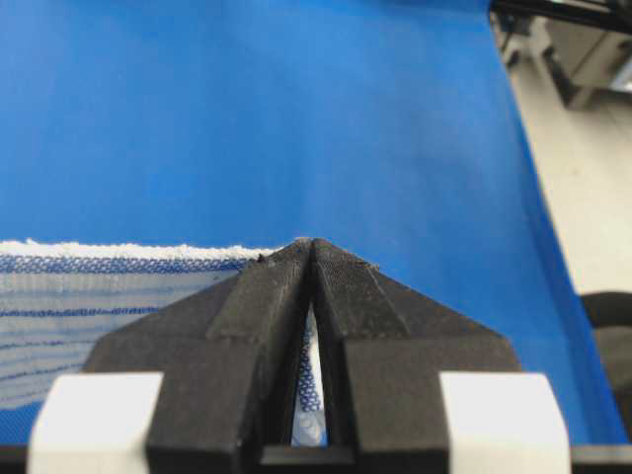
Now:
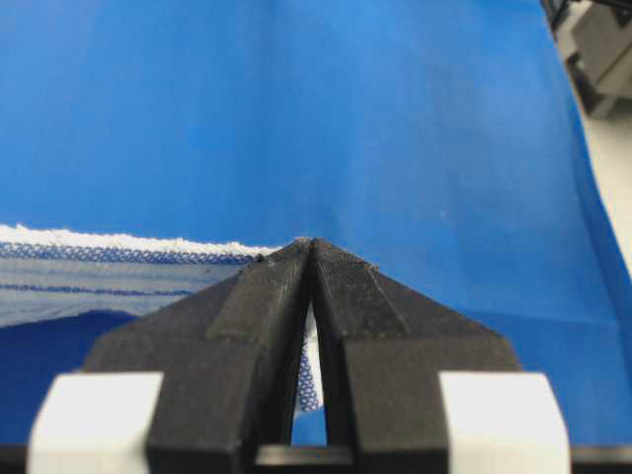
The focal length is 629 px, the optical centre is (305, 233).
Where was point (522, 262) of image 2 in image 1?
[474, 286]
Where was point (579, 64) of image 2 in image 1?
[554, 56]
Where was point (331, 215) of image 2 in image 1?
hidden
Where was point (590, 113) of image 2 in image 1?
[567, 104]
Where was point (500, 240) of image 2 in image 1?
[452, 266]
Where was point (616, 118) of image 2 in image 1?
[594, 109]
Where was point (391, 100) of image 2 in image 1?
[343, 131]
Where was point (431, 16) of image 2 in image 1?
[382, 42]
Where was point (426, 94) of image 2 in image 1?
[377, 123]
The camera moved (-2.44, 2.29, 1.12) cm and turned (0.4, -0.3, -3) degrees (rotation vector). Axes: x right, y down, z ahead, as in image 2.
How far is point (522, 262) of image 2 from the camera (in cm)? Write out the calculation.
Same point in image 1: (474, 286)
Lens distortion: small
With the camera's turn undone = (474, 286) rotated by (-0.4, 0.3, 3) degrees = (475, 299)
Parallax in x = 475 - 522 = -47 px
Pixels from centre = 475 - 305 = 170 px
Depth = (focal length × move right - pixels from centre × move ahead) / parallax = (629 × (-2.44) - 170 × 1.12) / (-47) = (-1534.76 - 190.4) / (-47) = -1725.16 / (-47) = 36.7 cm
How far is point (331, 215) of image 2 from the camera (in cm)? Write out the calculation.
Same point in image 1: hidden, so can't triangulate
Estimated depth ≈ 34.4 cm
